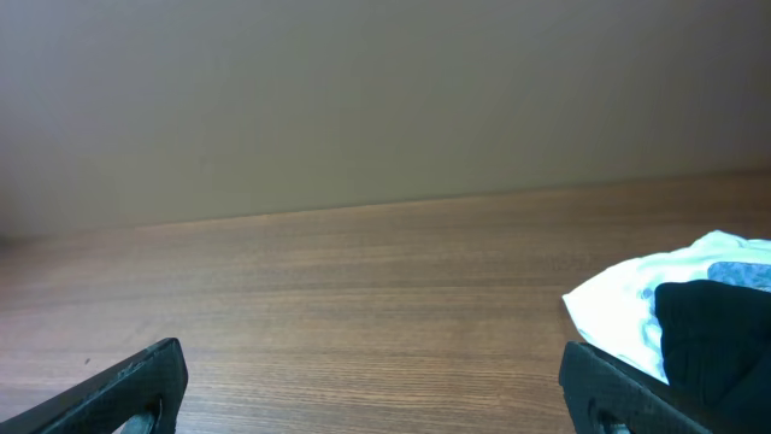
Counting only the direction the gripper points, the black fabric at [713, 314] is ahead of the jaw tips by 15.7 cm.
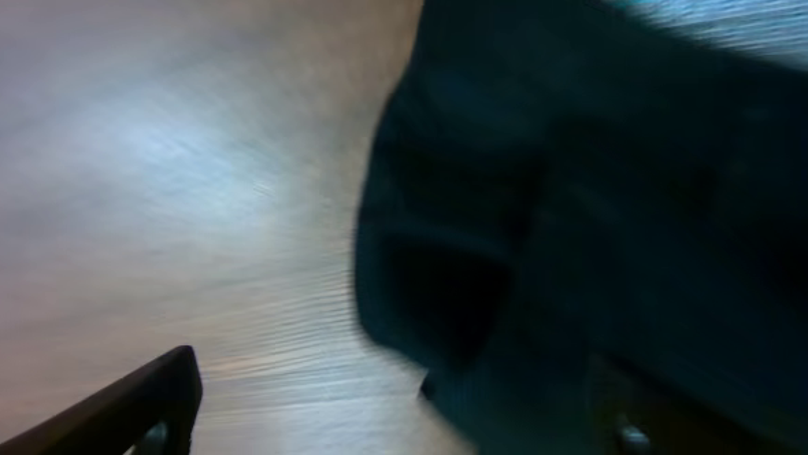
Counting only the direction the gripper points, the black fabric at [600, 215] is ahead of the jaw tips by 8.3 cm.
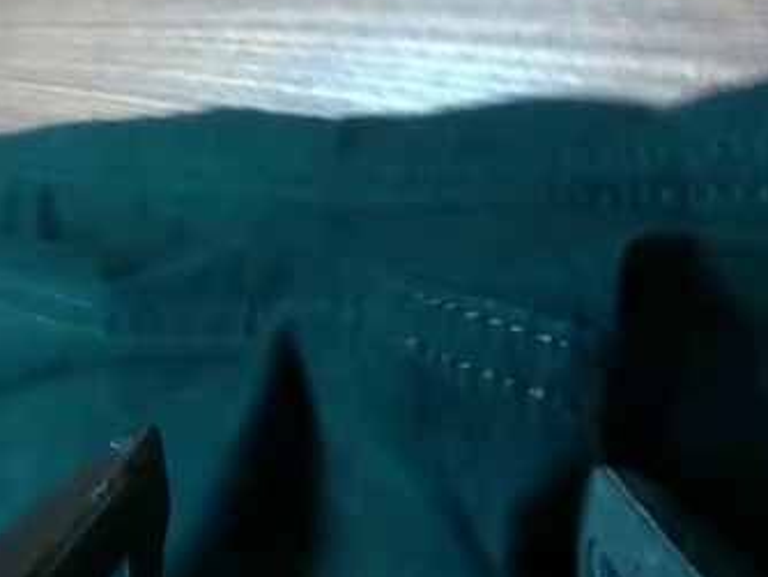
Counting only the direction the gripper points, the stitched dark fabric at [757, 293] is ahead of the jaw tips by 1.9 cm.
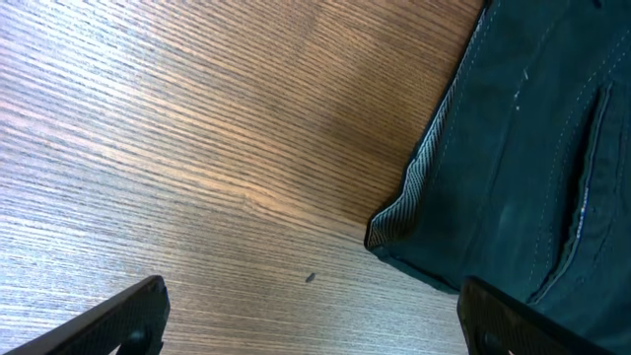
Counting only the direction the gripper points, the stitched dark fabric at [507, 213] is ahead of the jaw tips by 9.4 cm.
